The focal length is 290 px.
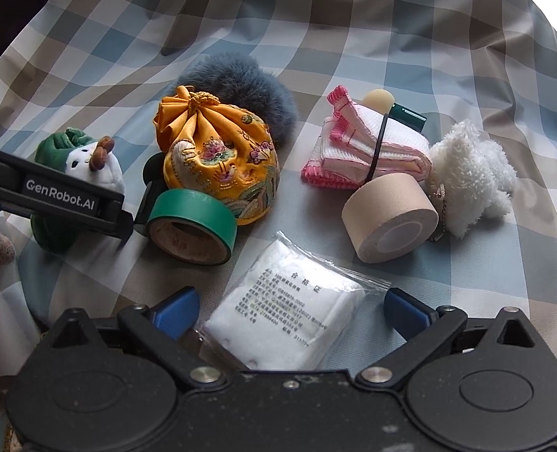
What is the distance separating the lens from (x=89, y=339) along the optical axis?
0.071 metres

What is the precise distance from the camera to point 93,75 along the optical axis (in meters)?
0.378

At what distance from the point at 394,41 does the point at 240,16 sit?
251mm

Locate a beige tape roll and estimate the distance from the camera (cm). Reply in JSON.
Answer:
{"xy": [390, 218], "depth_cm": 12.8}

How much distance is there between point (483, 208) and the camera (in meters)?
0.151

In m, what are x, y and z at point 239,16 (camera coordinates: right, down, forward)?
(-0.068, -0.344, 0.392)

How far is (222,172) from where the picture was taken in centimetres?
14.3

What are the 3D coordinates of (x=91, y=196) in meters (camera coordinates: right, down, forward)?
(-0.093, -0.014, 0.124)

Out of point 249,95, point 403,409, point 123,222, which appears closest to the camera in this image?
point 403,409

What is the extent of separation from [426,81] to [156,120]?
12.68 inches

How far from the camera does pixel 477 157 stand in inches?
5.72

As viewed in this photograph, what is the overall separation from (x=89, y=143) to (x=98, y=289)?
0.107 m

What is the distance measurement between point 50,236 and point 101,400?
168 millimetres

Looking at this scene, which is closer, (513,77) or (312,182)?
(312,182)

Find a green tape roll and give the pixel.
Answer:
[190, 228]

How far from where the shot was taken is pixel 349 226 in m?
0.150

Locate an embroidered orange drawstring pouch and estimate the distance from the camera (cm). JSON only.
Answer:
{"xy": [218, 160], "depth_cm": 14.3}

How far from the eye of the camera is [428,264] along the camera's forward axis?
0.158m

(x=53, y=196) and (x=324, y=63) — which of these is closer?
(x=53, y=196)

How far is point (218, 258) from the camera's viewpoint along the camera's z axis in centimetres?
15.5
